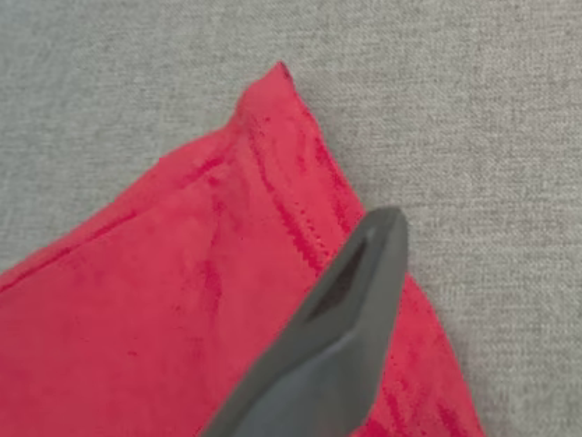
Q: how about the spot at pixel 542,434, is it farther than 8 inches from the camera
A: no
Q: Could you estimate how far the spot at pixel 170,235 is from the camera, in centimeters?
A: 18.9 centimeters
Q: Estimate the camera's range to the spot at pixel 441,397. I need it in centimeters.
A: 14.4 centimeters
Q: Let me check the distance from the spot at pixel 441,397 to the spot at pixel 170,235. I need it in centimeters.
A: 8.1 centimeters
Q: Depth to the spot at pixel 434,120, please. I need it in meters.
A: 0.175 meters
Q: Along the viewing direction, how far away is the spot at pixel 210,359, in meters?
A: 0.171 meters
